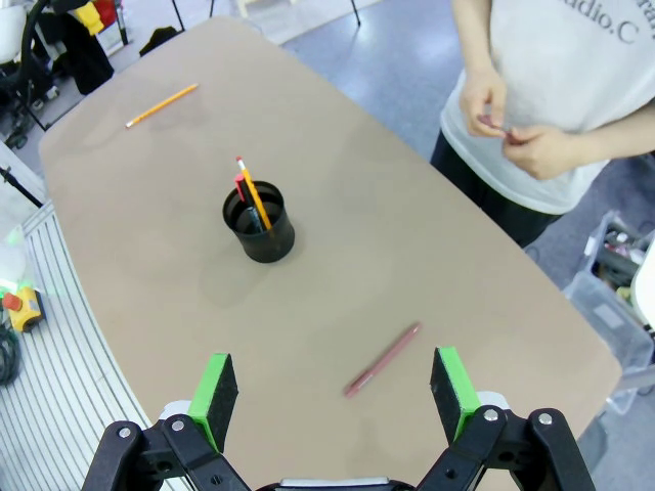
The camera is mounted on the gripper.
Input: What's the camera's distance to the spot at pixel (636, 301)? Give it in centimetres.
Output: Roughly 48.3 centimetres
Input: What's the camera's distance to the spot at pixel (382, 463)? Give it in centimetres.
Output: Roughly 43.2 centimetres
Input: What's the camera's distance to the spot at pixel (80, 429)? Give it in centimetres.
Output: Roughly 58.6 centimetres
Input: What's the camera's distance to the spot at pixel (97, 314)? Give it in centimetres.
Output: Roughly 53.5 centimetres
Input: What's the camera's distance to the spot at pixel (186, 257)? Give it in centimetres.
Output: Roughly 56.2 centimetres
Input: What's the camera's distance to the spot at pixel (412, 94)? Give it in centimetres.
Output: Roughly 187.2 centimetres
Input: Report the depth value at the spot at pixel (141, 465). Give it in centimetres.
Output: Roughly 8.3 centimetres
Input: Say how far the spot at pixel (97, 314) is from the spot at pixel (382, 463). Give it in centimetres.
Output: Roughly 49.9 centimetres
